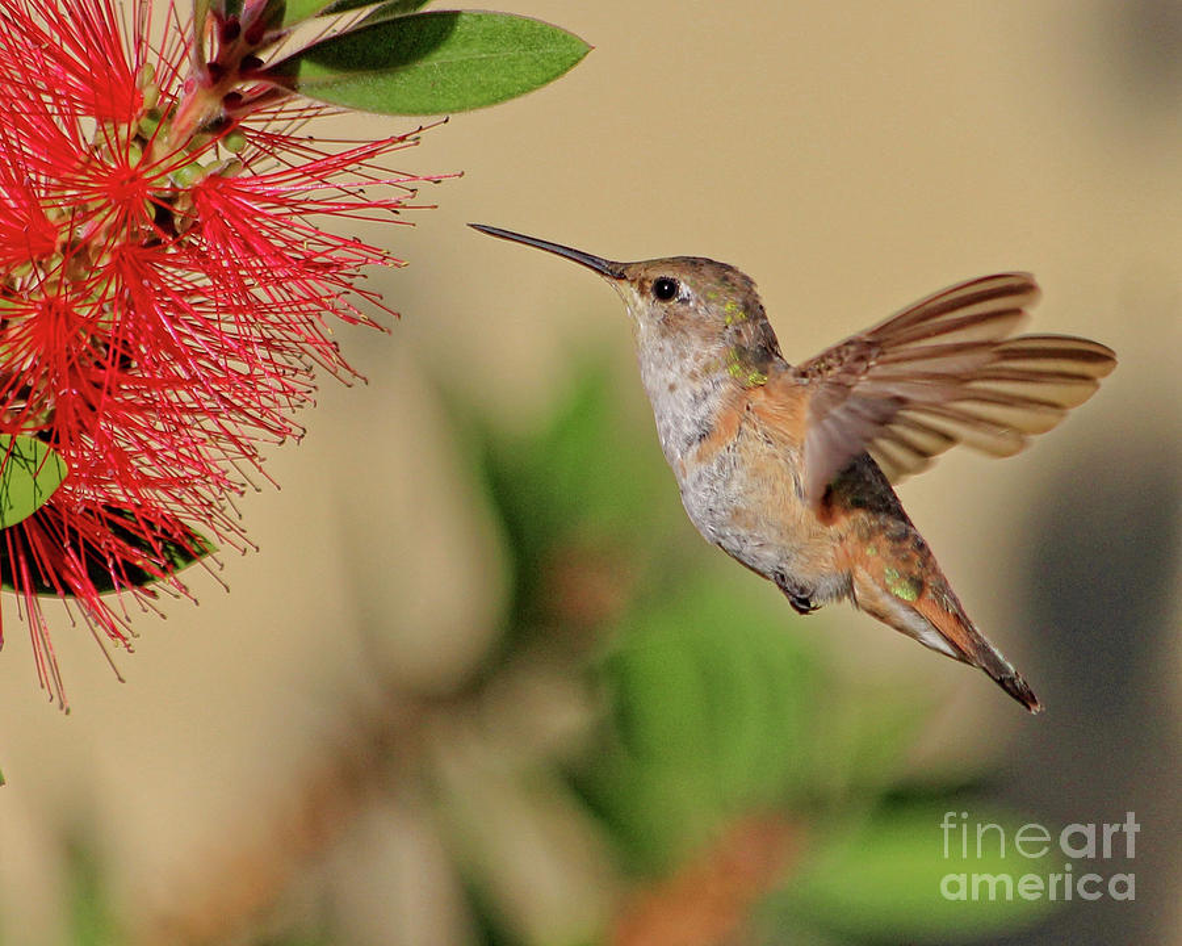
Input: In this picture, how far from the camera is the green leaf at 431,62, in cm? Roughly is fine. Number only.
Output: 25
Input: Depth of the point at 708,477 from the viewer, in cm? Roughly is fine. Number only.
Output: 33
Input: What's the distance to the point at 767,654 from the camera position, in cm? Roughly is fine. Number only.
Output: 35
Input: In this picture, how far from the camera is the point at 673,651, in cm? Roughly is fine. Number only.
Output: 35
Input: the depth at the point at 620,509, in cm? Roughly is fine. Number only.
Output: 37
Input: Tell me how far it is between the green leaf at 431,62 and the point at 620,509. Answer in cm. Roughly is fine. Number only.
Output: 13
